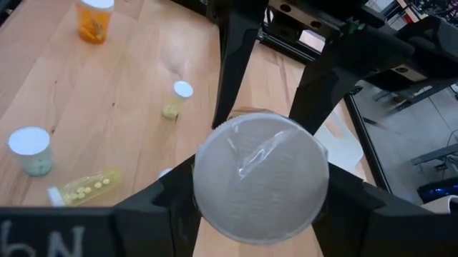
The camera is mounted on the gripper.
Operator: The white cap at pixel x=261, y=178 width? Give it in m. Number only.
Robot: 0.045
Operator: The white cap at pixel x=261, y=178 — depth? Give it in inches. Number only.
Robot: 3.0
